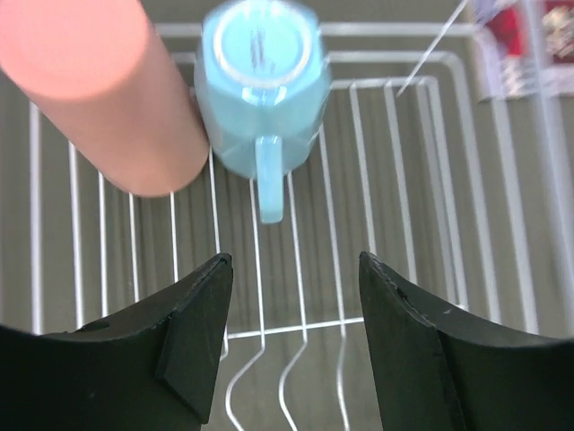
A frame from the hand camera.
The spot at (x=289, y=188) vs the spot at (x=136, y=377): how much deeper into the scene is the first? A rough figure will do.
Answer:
23 centimeters
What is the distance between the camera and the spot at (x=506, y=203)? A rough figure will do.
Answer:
32 centimeters
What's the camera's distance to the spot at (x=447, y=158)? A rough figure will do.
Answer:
32 centimeters
